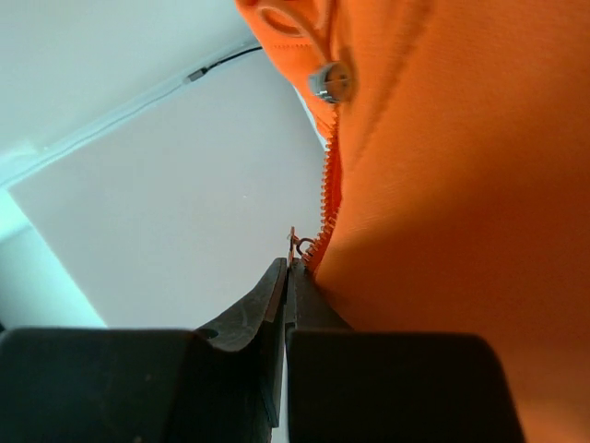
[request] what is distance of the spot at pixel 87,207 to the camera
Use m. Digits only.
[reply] 0.664
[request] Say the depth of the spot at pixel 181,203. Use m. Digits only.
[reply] 0.674
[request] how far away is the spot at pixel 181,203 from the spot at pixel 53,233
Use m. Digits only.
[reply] 0.248
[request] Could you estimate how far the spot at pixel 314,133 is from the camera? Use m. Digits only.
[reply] 0.660
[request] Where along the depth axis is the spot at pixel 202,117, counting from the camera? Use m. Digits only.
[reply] 0.641
